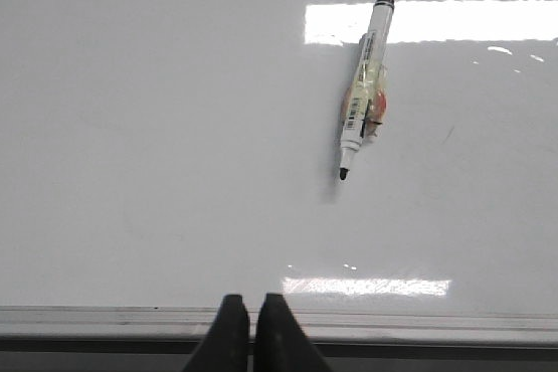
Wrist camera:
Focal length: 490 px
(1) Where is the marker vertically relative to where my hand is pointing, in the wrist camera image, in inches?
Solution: up by 1.0
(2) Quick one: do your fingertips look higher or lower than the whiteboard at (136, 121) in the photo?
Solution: Lower.
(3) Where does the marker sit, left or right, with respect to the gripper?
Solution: right
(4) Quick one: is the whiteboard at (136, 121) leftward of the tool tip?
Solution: Yes.
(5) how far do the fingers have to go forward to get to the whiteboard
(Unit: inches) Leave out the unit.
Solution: 10.0
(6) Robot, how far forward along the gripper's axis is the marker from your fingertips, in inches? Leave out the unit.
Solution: 9.9
